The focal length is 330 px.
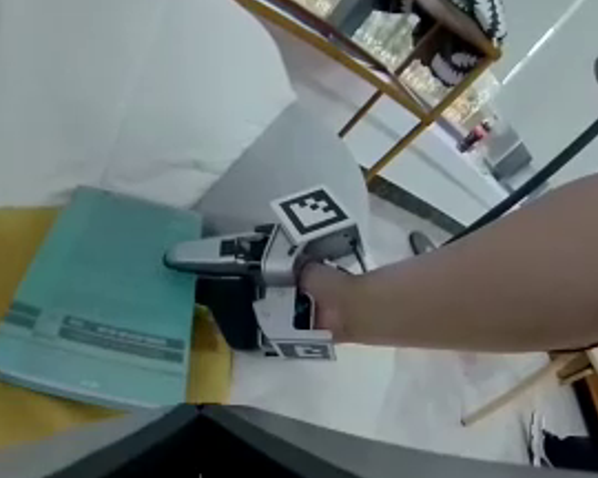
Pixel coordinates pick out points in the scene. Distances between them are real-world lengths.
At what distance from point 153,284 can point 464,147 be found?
1665mm

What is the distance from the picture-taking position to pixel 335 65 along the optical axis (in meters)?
1.016

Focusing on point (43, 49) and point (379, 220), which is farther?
point (379, 220)

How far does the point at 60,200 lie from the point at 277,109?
0.339 m

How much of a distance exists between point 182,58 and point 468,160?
153.9 centimetres

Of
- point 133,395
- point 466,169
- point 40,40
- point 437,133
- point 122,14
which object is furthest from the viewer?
point 466,169

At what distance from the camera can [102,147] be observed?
0.363 meters

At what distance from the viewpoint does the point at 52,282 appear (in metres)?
0.249

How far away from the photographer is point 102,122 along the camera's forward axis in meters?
0.351

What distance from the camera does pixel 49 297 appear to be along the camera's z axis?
23.9 cm

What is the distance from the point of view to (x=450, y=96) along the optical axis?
0.761 meters

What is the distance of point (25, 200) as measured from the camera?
306mm

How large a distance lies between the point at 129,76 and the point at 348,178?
1.107ft

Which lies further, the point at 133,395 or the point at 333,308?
the point at 333,308

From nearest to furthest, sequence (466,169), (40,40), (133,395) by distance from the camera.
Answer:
(133,395) < (40,40) < (466,169)

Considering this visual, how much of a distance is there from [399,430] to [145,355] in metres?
0.895

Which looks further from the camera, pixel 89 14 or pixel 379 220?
pixel 379 220

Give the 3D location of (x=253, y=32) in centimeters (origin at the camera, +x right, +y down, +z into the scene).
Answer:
(-5.4, -31.6, 46.3)

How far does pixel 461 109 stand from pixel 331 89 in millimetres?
944

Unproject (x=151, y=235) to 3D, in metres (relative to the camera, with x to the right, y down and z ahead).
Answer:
(-0.163, -0.004, 0.348)

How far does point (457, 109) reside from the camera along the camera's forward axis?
1.652 meters

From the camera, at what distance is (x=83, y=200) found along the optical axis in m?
0.338

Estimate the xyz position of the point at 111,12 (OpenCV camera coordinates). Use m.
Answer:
(-0.207, -0.281, 0.313)
